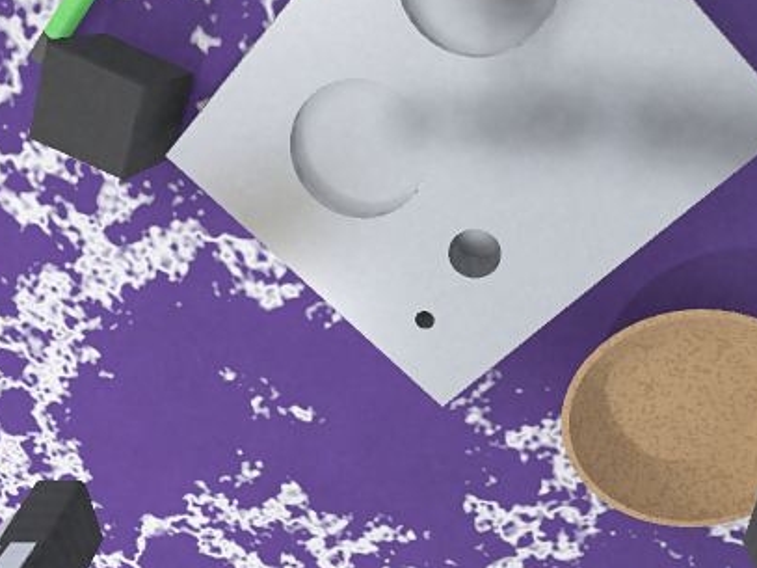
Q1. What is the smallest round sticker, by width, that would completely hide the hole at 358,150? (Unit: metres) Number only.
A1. 0.05

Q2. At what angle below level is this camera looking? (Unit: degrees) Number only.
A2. 64

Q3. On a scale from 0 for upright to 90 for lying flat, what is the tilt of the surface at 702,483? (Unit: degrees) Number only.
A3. 44

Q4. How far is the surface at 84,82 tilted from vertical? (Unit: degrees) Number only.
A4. 90

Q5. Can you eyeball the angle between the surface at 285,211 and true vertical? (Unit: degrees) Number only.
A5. 90

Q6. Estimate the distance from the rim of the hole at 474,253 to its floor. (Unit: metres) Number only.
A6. 0.02

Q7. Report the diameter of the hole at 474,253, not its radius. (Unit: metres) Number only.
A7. 0.02

